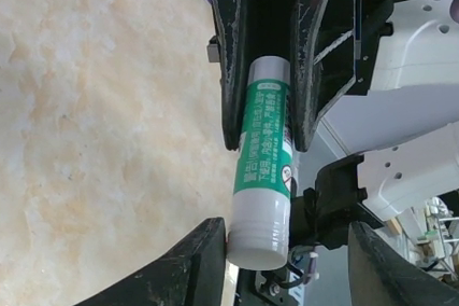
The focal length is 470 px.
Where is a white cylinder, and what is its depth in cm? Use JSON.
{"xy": [258, 227], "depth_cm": 14.4}
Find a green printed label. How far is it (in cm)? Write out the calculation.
Location: (264, 160)
Endpoints: (241, 135), (289, 138)
Size in pixels = sqrt((289 - 241)^2 + (138 - 135)^2) = 48 px
True size ≈ 1.7 cm
Distance from the camera = focal length * true size / size in pixels = 470 * 1.7 / 48 = 16.6 cm
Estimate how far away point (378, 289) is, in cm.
9.1
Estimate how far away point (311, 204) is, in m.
0.561
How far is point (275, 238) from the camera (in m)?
0.144
